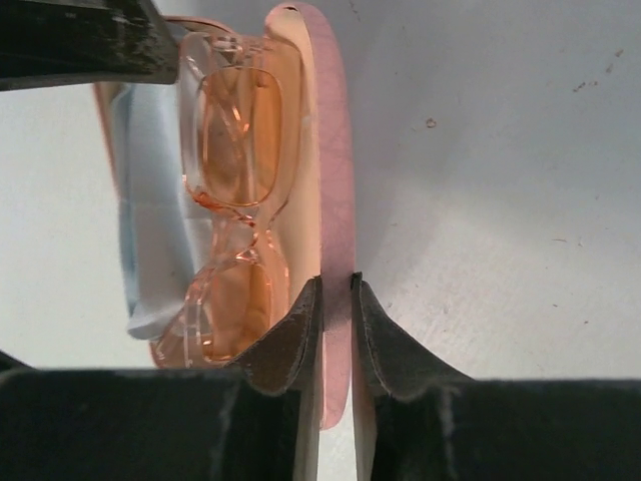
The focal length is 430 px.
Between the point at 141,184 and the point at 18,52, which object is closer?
the point at 18,52

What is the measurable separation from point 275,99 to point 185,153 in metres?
0.039

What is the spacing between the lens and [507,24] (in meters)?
0.159

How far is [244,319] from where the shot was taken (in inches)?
7.49

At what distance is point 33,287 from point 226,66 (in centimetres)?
20.3

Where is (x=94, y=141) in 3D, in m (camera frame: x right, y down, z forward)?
(-0.115, -0.050, 0.225)

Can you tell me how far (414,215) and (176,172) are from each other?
0.330 ft

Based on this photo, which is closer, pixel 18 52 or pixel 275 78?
pixel 18 52

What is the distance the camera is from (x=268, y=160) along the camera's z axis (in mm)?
170

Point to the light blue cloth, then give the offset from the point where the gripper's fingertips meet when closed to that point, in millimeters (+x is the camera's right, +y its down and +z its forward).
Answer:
(148,200), offset (-70, -32, 15)

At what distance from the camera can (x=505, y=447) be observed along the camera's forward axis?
0.029 metres

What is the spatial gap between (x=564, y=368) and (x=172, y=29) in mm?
215

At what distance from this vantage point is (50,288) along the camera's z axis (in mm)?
267

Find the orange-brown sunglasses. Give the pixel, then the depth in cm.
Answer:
[231, 191], 17.2 cm

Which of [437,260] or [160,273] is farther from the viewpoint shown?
[437,260]

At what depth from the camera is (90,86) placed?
21.6cm

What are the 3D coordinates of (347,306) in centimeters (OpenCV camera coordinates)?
(0.8, 1.9, 12.7)

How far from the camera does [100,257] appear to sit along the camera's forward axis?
0.249 m

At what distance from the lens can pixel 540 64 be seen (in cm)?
16.0
